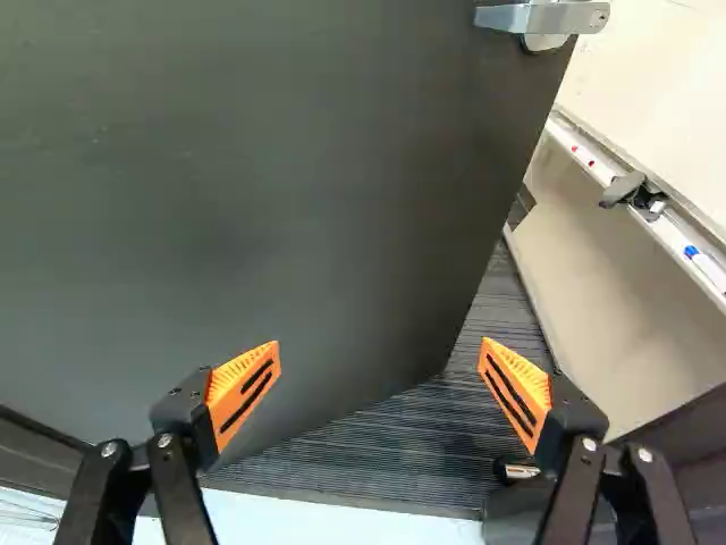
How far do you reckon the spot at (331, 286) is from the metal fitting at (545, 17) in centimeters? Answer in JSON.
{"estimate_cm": 43.4}

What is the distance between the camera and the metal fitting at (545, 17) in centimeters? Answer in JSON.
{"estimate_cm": 26.2}

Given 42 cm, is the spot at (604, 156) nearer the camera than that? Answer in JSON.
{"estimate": false}

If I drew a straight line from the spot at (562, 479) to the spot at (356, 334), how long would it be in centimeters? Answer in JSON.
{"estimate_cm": 54.9}

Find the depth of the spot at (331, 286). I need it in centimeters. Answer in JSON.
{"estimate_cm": 49.4}

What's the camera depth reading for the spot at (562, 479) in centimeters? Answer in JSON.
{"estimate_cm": 9.0}

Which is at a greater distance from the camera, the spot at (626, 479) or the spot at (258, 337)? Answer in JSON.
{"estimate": "spot at (258, 337)"}

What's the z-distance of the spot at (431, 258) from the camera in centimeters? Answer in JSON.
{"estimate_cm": 54.8}

